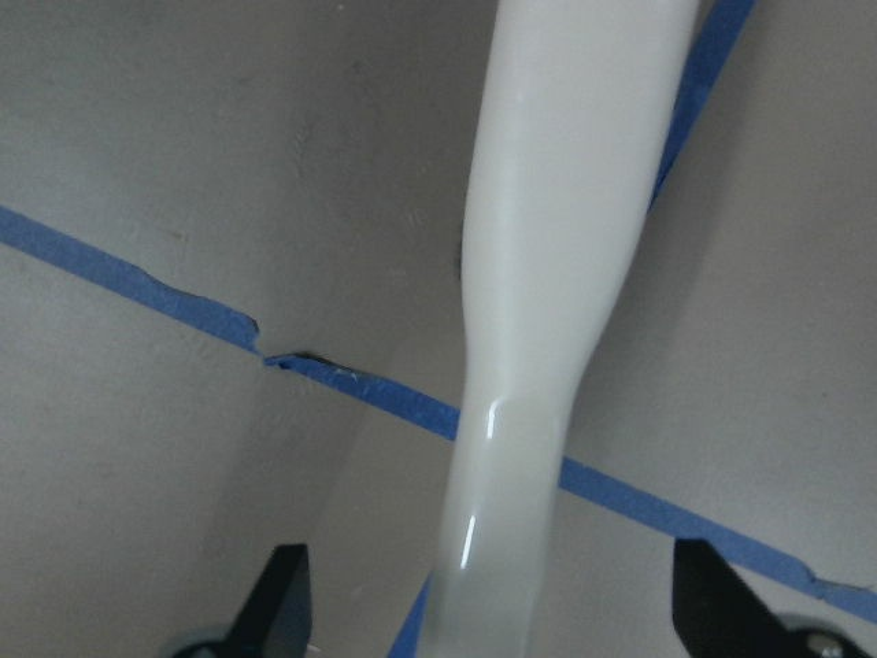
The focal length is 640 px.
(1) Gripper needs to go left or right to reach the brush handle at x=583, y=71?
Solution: right
